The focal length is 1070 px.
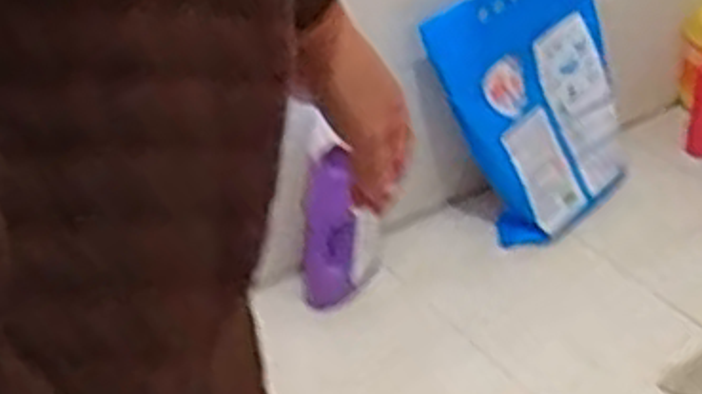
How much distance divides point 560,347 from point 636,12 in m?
0.612

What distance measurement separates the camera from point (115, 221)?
26.8cm

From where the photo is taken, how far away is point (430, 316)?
164.0cm

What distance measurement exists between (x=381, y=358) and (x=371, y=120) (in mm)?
994

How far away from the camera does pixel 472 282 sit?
169.1 centimetres

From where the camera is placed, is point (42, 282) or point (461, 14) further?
point (461, 14)

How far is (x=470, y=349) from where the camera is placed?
5.231 feet

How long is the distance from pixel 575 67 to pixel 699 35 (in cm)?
30.2

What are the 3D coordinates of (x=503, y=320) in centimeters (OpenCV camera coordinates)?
(23.3, 18.9, 163.9)

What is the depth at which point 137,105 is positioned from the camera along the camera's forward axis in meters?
0.271

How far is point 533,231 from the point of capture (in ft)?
5.642

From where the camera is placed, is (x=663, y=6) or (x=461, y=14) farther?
(x=663, y=6)

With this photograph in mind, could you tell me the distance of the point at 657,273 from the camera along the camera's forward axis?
1668 mm

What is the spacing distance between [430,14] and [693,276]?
57.7 cm

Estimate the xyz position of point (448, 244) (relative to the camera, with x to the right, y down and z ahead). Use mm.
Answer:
(159, 78, 1749)

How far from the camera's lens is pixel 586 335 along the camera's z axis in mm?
1599

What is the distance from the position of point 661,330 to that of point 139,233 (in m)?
1.415

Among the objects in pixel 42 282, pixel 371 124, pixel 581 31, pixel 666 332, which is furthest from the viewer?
pixel 581 31

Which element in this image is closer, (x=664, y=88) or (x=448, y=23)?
(x=448, y=23)

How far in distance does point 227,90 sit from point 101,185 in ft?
0.151

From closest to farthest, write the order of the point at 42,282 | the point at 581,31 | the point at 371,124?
the point at 42,282
the point at 371,124
the point at 581,31

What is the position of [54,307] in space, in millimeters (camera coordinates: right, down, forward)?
(-73, 27, 265)

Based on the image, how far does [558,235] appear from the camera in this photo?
171.3cm
